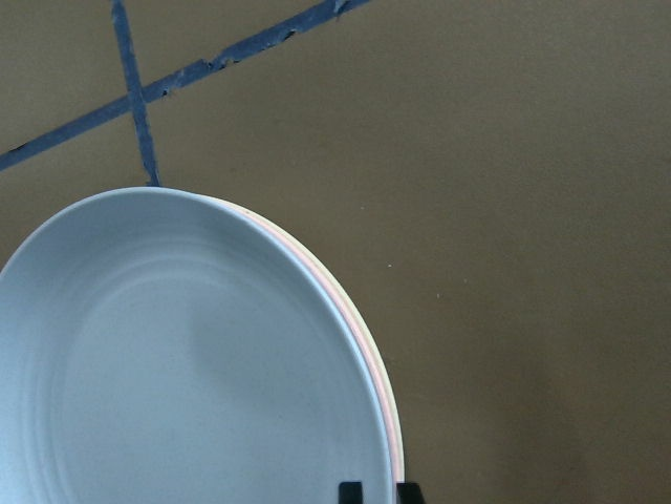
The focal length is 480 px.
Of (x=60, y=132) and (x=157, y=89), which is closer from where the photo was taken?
(x=157, y=89)

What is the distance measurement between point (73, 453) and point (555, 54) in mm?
295

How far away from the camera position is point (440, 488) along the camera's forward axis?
0.217 meters

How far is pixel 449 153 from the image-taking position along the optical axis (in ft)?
0.713

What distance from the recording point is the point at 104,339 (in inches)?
9.49

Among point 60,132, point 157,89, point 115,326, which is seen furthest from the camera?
point 60,132

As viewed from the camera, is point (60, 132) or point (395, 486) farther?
point (60, 132)

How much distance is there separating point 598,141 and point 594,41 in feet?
0.134

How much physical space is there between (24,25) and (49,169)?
10.0 centimetres

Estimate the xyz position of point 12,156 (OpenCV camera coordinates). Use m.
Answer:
(-0.215, -0.062, 0.320)

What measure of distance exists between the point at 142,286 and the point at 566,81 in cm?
21.0

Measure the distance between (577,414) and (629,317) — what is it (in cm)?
4.5

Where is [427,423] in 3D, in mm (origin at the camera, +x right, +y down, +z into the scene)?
(41, 78, 220)

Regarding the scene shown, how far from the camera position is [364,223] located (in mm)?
231

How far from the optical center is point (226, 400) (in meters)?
0.221

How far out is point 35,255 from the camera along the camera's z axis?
8.92 inches

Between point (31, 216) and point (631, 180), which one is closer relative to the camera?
point (631, 180)

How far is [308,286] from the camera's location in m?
0.195

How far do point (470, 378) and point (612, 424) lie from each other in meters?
0.057

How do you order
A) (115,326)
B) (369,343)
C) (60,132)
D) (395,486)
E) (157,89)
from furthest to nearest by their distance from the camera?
(60,132), (157,89), (115,326), (369,343), (395,486)

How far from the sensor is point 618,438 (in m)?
0.193

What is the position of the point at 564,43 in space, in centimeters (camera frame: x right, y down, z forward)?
(9.4, -8.6, 20.1)

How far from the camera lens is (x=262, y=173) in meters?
0.250
